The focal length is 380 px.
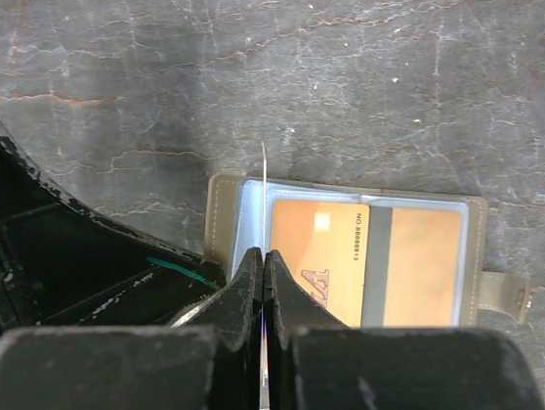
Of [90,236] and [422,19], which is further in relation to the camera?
[422,19]

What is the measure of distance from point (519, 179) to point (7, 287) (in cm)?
24.2

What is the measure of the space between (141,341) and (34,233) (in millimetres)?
102

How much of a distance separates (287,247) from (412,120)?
0.102 meters

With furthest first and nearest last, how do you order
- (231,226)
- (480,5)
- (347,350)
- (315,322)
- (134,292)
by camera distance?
(480,5), (231,226), (134,292), (315,322), (347,350)

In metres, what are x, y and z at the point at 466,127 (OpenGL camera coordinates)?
(0.109, 0.043, -0.215)

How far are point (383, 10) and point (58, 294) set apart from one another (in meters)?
0.213

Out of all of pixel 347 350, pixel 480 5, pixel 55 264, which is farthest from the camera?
pixel 480 5

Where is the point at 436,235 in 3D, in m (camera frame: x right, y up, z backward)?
(0.090, -0.017, -0.211)

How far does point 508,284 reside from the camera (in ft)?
0.707

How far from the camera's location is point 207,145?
8.72 inches

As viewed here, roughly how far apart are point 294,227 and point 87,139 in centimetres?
13.4

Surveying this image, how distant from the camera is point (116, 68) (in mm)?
223

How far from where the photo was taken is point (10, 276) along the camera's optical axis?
0.102 m

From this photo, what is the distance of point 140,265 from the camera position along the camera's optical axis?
0.478ft

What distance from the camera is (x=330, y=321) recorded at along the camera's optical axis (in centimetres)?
8.4

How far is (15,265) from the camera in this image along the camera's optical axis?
103mm

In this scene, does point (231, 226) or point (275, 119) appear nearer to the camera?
point (231, 226)

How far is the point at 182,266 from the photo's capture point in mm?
160

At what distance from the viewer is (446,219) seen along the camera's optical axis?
21.2 cm

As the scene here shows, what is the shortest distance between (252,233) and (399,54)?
13.1 centimetres

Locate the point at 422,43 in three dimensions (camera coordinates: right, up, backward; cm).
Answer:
(8.4, 9.0, -21.6)

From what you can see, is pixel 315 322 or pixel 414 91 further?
pixel 414 91
